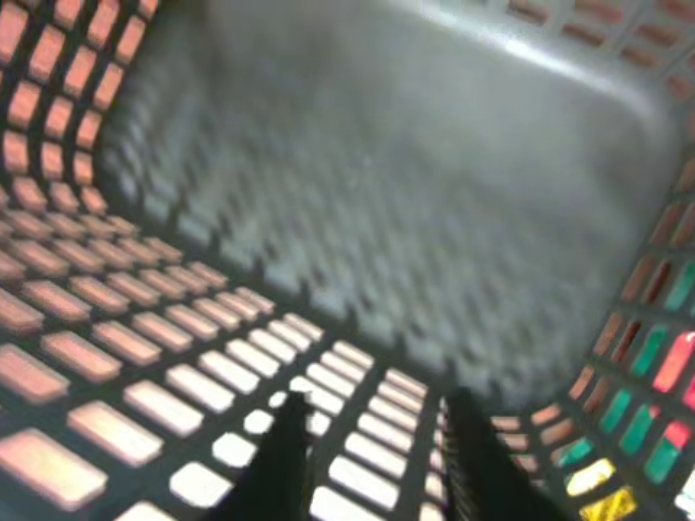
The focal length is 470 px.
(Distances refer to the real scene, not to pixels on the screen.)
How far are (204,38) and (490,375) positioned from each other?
0.309 metres

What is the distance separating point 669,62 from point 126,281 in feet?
1.044

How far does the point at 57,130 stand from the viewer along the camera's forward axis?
308 millimetres

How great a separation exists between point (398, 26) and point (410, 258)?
157 mm

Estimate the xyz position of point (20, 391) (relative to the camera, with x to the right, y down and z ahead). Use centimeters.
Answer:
(-10.5, 4.2, 15.9)

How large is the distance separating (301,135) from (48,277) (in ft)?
0.577

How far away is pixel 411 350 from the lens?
1.022 feet

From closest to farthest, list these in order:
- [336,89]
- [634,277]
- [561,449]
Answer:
[561,449], [634,277], [336,89]

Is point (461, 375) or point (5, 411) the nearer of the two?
point (5, 411)

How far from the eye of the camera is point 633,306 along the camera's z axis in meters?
0.244

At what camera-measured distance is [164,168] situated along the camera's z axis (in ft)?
1.155

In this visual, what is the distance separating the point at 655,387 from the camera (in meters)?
0.193

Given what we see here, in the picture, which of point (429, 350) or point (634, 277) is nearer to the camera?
point (634, 277)

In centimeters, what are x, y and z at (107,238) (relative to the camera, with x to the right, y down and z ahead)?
(-14.4, -1.4, 29.5)

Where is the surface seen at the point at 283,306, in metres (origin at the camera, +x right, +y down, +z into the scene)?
(-0.041, 0.030, 0.312)

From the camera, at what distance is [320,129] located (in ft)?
1.071

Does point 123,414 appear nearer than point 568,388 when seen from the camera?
Yes

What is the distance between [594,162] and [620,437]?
6.54 inches

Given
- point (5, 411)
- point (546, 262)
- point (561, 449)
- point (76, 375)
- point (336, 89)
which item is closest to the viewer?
point (5, 411)

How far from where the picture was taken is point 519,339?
29.5 centimetres

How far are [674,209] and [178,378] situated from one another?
26.5cm

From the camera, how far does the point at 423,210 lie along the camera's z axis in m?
0.309

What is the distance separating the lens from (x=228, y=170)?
342mm
